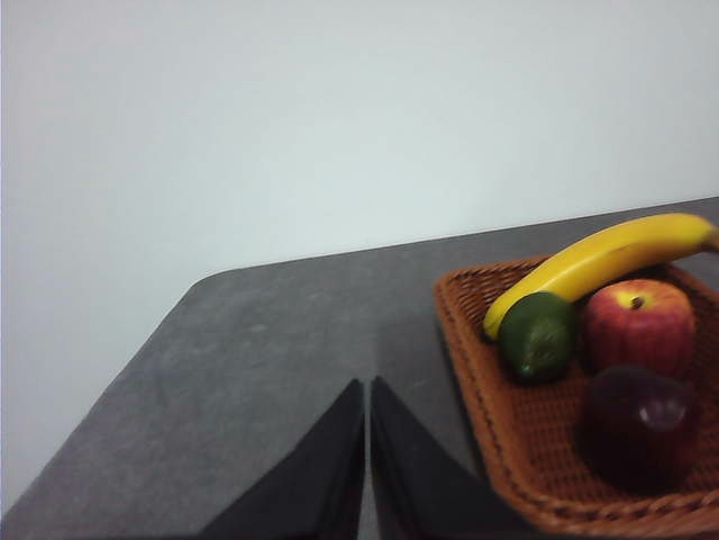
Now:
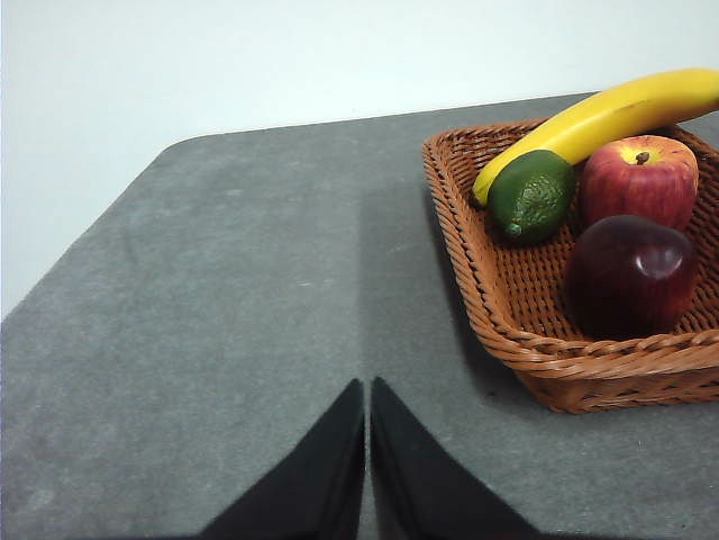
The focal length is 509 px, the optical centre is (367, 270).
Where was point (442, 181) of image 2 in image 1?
[453, 324]
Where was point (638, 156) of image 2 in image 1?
[634, 301]
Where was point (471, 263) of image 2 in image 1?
[486, 415]
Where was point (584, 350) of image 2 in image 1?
[601, 513]
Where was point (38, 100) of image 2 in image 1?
[79, 245]
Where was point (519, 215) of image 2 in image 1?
[529, 356]
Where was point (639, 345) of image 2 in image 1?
[652, 507]
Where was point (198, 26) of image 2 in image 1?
[227, 177]
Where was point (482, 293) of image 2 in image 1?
[499, 449]
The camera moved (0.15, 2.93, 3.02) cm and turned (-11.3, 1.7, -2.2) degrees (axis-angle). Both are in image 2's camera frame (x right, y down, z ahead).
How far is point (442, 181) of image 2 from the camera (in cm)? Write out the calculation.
Same point in image 1: (453, 324)
Lens distortion: small
Without the rotation = (453, 324) rotated by (11.3, -1.7, 2.2) degrees = (437, 226)
Parallax in y = 226 - 181 = 45 px
Pixels from centre = 226 - 270 = -44 px
Depth = (focal length × move down - pixels from centre × move ahead) / parallax = (509 × 2.93 - (-44) × 3.02) / 45 = (1491.37 - (-132.88)) / 45 = 1624.25 / 45 = 36.1 cm
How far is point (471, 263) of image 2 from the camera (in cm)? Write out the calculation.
Same point in image 1: (486, 415)
Lens distortion: small
Without the rotation = (486, 415) rotated by (11.3, -1.7, 2.2) degrees = (463, 314)
Parallax in y = 314 - 263 = 51 px
Pixels from centre = 314 - 270 = 44 px
Depth = (focal length × move down - pixels from centre × move ahead) / parallax = (509 × 2.93 - 44 × 3.02) / 51 = (1491.37 - 132.88) / 51 = 1358.49 / 51 = 26.6 cm
